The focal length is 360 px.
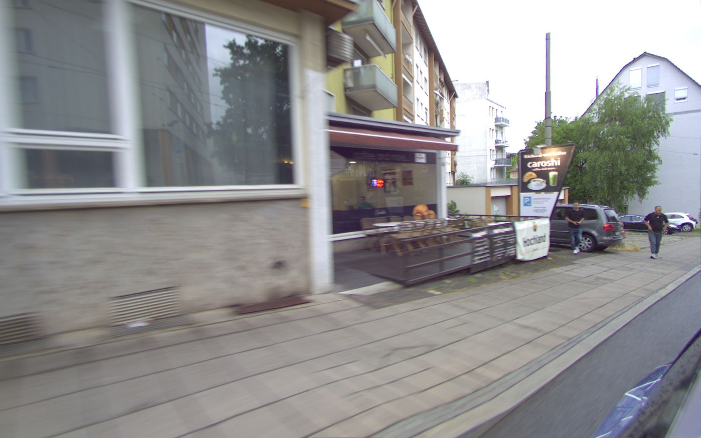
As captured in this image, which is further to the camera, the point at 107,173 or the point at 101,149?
the point at 107,173

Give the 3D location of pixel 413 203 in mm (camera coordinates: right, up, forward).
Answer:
(2449, 386, 13151)

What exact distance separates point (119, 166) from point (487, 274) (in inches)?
275

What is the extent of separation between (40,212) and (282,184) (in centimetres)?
323

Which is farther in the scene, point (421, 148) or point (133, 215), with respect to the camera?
point (421, 148)

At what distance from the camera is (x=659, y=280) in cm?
826

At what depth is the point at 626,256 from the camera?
12.0 m

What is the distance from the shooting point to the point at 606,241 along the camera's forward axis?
40.9 ft

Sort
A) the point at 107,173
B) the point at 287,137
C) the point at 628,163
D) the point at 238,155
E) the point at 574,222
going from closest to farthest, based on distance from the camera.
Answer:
the point at 107,173 → the point at 238,155 → the point at 287,137 → the point at 574,222 → the point at 628,163

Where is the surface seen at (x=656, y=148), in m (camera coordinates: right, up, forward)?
(27.71, 5.68, 32.31)

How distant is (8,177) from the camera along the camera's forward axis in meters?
3.61

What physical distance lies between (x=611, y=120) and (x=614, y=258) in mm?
28593

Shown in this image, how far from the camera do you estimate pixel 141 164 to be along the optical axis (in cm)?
455

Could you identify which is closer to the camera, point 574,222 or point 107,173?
point 107,173

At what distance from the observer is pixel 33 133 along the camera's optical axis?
13.1 ft

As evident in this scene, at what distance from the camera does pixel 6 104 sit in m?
3.56

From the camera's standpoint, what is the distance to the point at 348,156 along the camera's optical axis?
969 cm

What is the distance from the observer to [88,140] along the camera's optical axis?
3977 millimetres

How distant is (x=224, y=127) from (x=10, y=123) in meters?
2.29

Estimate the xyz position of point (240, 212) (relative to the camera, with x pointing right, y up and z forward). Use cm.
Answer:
(-145, 4, 498)

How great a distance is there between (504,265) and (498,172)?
61.1 metres

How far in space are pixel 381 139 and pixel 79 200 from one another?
625 cm

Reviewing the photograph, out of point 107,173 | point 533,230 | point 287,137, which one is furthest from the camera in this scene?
point 533,230
